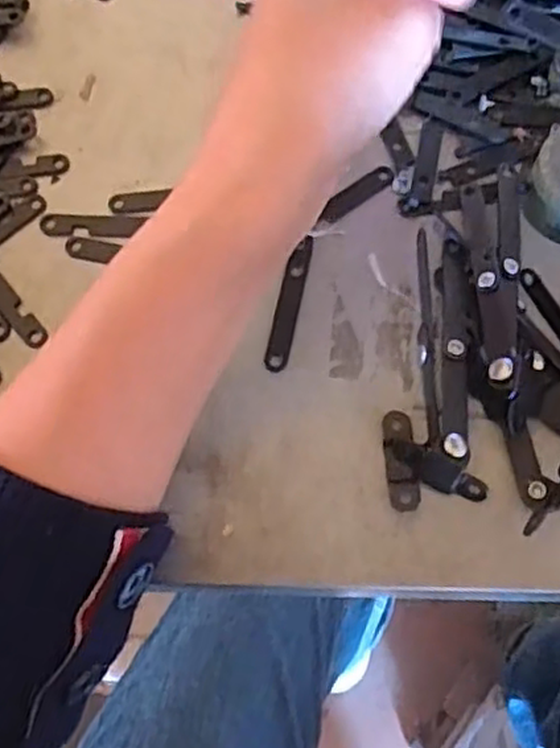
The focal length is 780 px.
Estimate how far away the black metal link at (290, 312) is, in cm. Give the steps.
Edges: (304, 238), (274, 373)
Physical span ≈ 5.1 cm
Span in the image = sqrt((304 - 274)^2 + (373 - 238)^2) = 138 px
Distance from the camera = focal length * physical span / span in the image = 780 * 5.1 / 138 = 28.8 cm
